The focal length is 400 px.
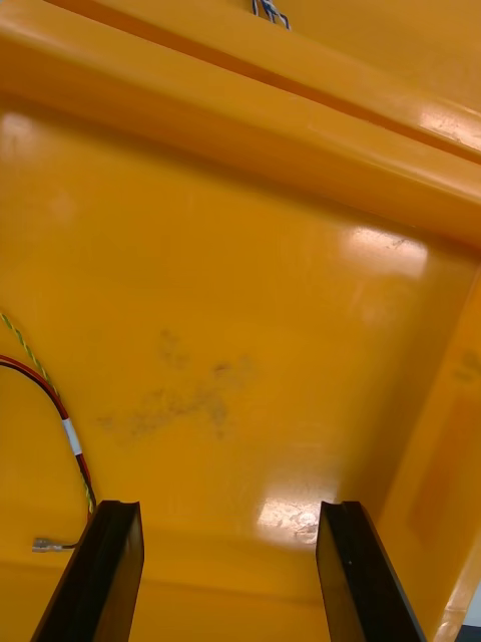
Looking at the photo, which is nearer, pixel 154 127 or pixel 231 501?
pixel 154 127

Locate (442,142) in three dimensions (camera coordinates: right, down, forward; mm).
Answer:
(84, -71, 156)

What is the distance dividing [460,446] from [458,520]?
39 millimetres

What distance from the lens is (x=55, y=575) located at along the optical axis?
0.806 feet

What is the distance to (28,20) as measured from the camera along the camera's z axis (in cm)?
12.8

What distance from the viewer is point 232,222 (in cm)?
21.5

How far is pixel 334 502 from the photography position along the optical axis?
264 mm

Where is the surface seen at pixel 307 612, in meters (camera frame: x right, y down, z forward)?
(0.054, 0.208, 0.278)

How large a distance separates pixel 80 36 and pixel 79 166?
0.244 feet

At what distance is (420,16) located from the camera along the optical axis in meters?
0.203

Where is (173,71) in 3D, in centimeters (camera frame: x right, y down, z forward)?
(-2.0, -8.7, 13.8)

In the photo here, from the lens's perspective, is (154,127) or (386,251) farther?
(386,251)

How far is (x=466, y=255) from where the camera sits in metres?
0.238

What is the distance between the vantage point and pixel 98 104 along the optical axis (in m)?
0.171

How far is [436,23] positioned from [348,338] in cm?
17.4

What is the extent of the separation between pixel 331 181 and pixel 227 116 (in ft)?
0.216

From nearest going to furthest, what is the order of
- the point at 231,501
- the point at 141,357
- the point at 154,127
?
1. the point at 154,127
2. the point at 141,357
3. the point at 231,501

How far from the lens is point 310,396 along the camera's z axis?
24.4 cm

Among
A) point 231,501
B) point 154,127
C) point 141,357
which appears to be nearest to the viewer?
point 154,127

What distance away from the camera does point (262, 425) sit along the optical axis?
0.244 meters

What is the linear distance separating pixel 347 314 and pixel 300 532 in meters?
0.152

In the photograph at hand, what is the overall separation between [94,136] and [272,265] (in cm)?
11.3

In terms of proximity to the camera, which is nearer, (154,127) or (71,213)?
(154,127)
